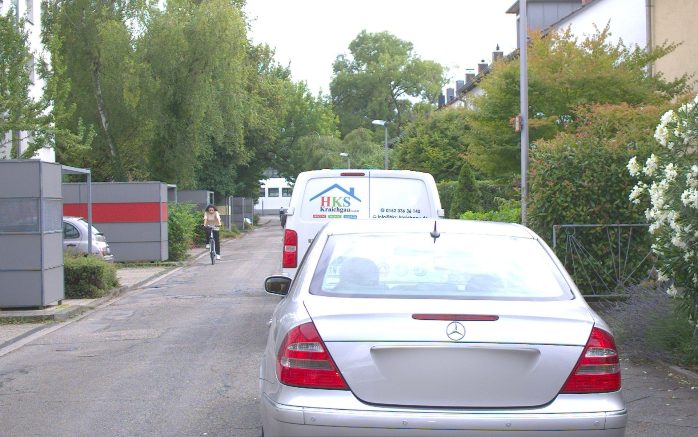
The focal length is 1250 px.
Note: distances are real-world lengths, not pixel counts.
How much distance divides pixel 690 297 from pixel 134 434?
184 inches

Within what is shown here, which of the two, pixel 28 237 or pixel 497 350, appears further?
pixel 28 237

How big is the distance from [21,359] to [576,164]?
271 inches

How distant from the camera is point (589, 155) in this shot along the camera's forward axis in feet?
49.9

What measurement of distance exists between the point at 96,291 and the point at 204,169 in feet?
105

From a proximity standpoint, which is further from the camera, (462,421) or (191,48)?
(191,48)

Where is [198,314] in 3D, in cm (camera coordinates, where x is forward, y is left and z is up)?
(1806, 214, -144)

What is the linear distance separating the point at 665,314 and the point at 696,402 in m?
2.10

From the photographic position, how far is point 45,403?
9.88m

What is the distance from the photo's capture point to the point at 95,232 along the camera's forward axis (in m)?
28.5

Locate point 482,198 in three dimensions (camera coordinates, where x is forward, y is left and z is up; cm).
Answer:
(2450, -267, 30)

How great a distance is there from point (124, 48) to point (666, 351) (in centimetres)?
3915

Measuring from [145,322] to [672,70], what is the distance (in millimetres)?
11793

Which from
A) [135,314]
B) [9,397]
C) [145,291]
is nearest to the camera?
[9,397]

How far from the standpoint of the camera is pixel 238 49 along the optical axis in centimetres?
4872

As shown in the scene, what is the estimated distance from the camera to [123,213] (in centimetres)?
3497

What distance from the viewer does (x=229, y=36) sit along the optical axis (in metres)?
48.3

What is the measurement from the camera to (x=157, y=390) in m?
10.5

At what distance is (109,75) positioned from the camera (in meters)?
50.7

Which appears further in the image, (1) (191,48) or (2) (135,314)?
(1) (191,48)

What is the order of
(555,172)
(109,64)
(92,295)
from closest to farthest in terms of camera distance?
(555,172) < (92,295) < (109,64)

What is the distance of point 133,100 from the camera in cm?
4952

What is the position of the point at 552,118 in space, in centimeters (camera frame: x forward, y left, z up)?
(1974, -326, 150)
